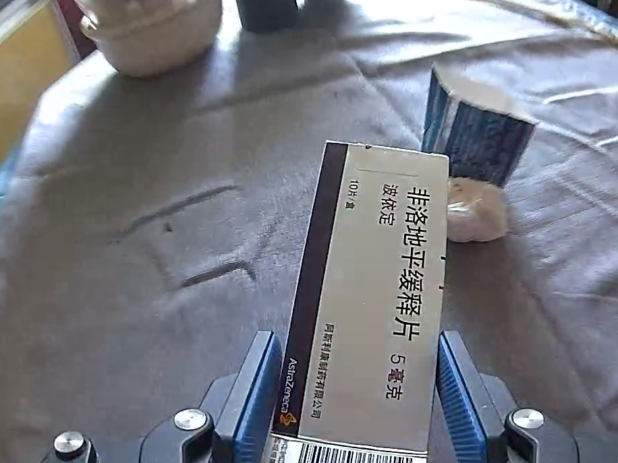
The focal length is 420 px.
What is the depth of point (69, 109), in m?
0.389
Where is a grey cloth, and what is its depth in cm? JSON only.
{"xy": [150, 236], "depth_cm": 27.5}
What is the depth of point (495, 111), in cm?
23.0
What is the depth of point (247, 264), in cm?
25.8
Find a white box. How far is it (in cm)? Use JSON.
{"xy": [348, 440], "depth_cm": 10.2}
